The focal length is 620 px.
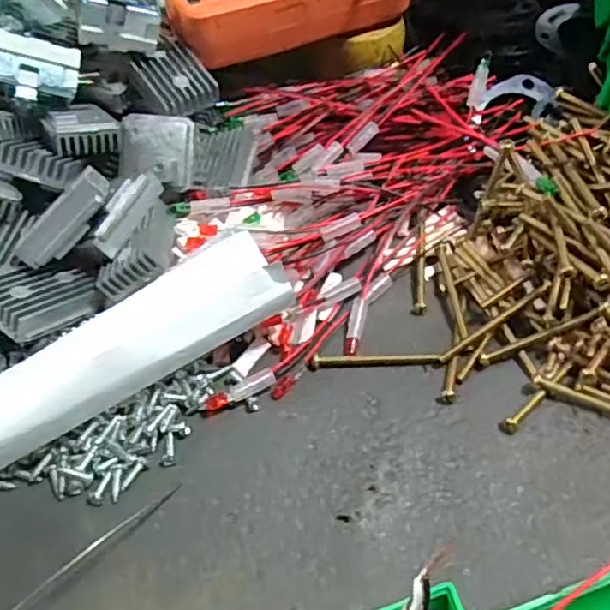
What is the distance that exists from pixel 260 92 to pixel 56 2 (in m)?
0.11

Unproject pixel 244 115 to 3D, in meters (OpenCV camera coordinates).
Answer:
(-0.033, -0.104, 0.340)

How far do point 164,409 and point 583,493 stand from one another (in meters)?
0.16

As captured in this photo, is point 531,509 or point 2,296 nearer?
point 531,509

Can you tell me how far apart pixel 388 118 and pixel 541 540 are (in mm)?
210

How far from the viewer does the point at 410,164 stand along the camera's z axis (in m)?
0.31

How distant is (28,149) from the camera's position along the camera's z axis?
28.4 centimetres

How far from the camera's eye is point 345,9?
32.8cm

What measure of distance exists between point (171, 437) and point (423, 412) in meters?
0.10

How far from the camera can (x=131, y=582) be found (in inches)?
8.55

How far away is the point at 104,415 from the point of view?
24.3 cm

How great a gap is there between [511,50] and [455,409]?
0.21 metres

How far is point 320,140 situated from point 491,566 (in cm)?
21.5

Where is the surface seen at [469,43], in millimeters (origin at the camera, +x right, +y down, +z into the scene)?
(94, -148, 354)

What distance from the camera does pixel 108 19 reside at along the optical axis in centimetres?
29.2

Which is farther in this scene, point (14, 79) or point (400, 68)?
point (400, 68)

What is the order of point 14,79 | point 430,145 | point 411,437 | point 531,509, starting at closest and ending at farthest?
point 531,509
point 411,437
point 14,79
point 430,145

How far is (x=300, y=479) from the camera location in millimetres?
236

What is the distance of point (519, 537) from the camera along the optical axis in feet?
0.70

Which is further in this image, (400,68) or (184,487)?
(400,68)

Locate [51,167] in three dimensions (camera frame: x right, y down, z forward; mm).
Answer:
(-115, -62, 282)

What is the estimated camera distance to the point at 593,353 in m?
0.24

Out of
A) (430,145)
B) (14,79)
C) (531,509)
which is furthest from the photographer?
(430,145)
